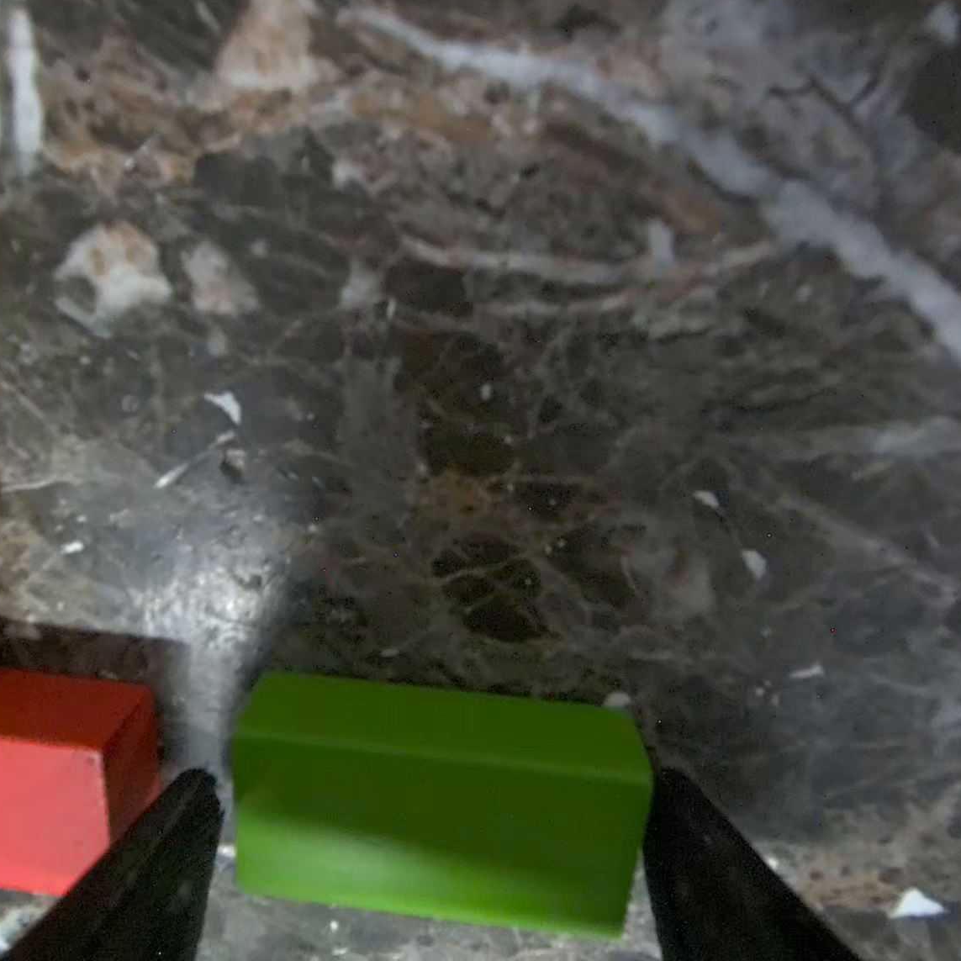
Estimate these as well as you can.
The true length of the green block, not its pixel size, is 0.06 m.
